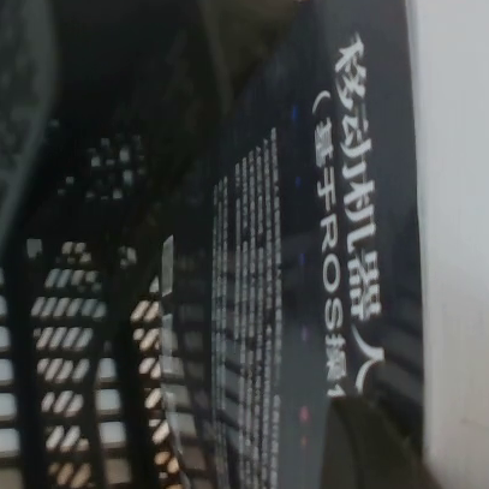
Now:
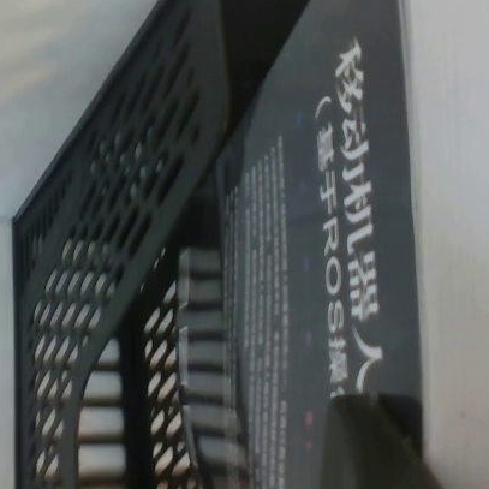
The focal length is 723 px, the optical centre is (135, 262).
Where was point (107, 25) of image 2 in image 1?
out of view
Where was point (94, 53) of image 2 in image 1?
out of view
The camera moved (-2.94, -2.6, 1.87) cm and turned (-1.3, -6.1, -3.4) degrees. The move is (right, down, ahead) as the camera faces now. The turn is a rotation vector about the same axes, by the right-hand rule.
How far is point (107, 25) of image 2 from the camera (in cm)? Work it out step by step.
Match in image 1: out of view, so can't triangulate
Depth ≈ 34.7 cm
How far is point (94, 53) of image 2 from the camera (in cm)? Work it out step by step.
Match in image 1: out of view, so can't triangulate
Depth ≈ 36.4 cm
